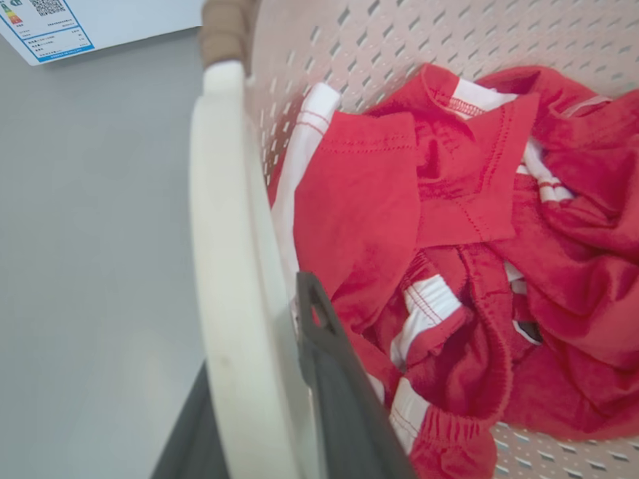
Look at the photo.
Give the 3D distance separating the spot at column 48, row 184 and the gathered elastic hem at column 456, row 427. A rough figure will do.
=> I'd say 255mm.
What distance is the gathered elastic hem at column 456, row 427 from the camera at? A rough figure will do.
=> I'd estimate 162mm.
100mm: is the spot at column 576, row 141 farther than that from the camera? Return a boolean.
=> True
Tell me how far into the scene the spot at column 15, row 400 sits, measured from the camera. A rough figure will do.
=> Depth: 188mm.
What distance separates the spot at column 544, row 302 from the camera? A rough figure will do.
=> That's 200mm.
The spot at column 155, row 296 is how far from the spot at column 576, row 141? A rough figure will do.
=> ~258mm
